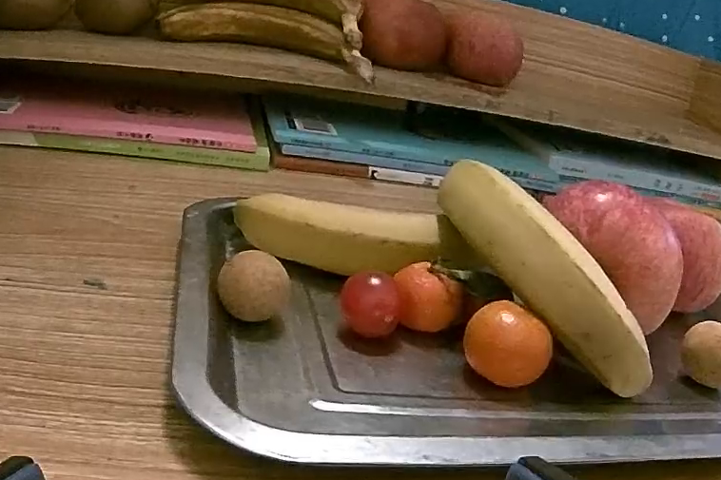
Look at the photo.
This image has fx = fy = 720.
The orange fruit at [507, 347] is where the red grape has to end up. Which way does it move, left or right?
right
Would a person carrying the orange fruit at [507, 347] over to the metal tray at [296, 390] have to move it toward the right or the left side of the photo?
left
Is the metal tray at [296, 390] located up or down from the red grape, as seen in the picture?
down
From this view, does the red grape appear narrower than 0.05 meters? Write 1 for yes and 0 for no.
1
